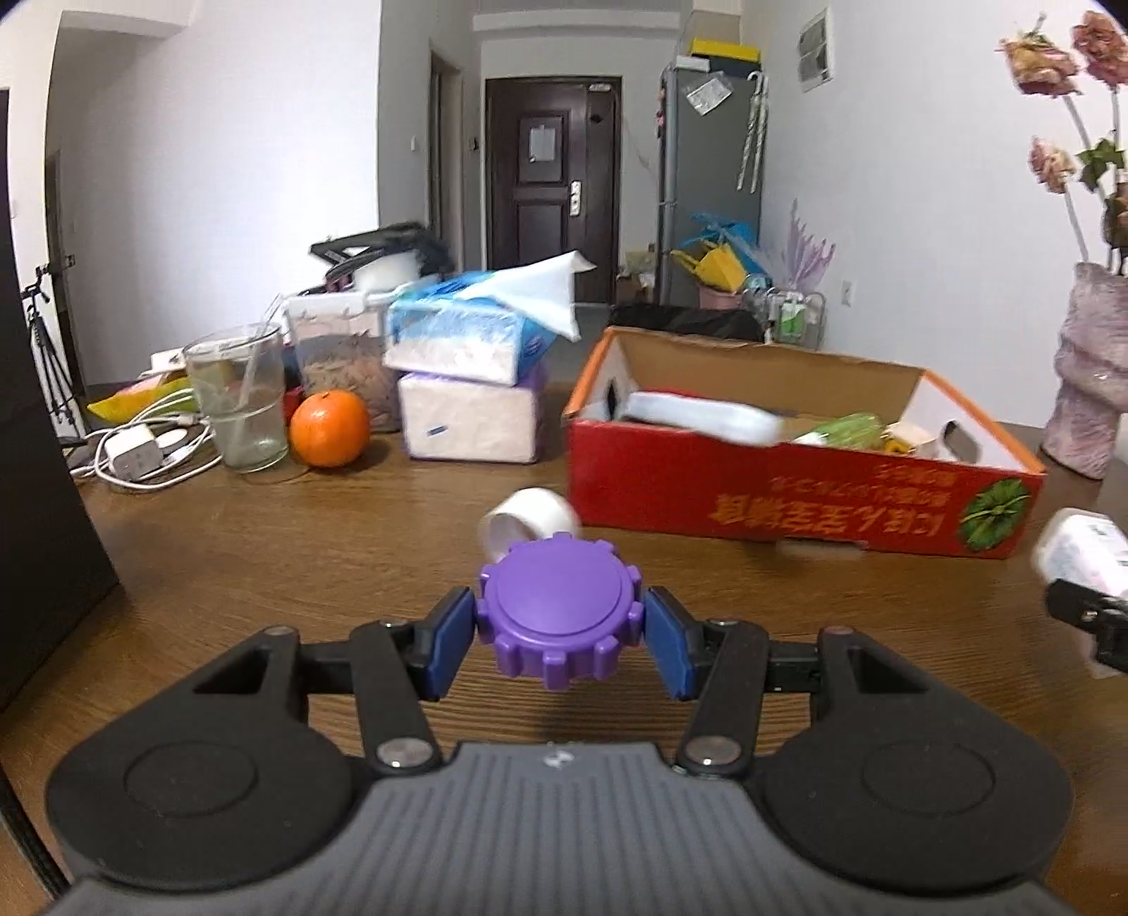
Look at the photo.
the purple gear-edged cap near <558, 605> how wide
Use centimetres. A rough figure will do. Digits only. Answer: 4
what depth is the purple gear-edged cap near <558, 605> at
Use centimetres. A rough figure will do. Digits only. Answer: 14
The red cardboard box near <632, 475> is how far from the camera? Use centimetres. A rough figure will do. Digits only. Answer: 29
